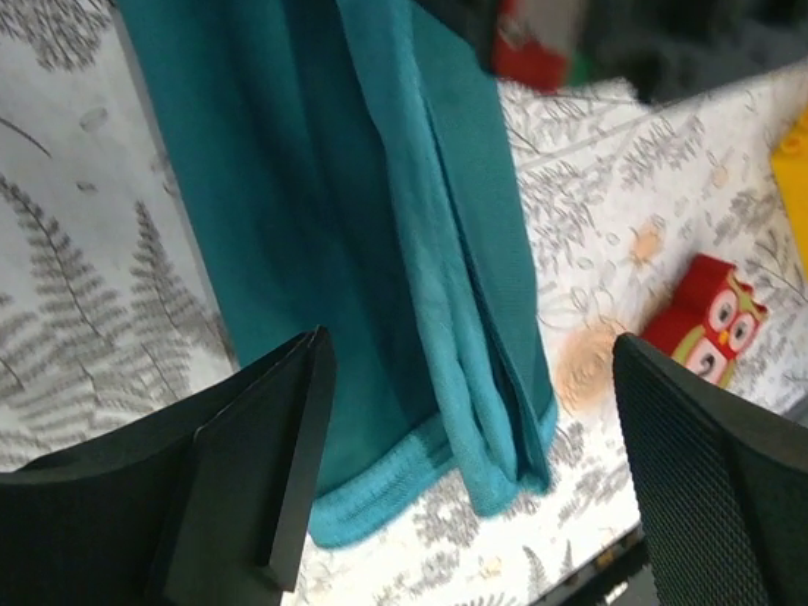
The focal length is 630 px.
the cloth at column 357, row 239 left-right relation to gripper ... left
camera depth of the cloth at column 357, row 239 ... 173 millimetres
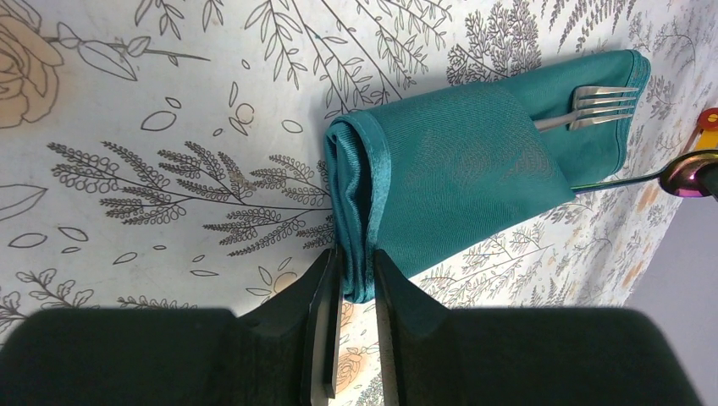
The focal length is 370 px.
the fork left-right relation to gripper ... right
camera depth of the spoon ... 259 millimetres
